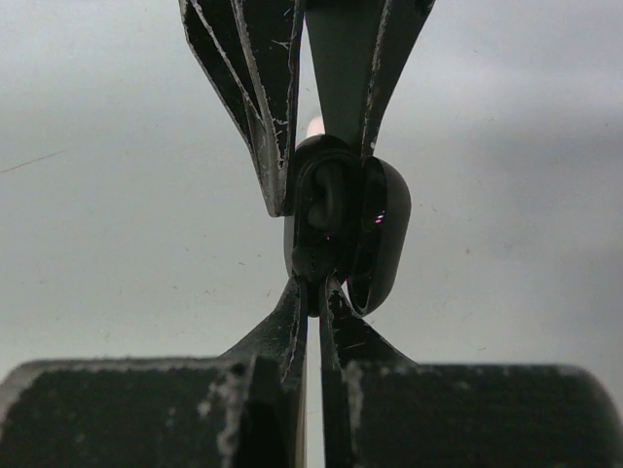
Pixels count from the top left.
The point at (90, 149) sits 0.367 m from the camera.
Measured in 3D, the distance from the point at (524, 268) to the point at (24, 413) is 0.493 m.
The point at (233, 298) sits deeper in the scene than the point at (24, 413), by 0.357 m.
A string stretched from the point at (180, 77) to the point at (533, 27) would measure 0.390 m.
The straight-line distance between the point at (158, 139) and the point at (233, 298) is 0.159 m.
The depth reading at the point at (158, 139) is 0.379 m.
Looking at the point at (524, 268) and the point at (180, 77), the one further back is the point at (524, 268).
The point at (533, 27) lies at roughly 0.465 m from the camera.
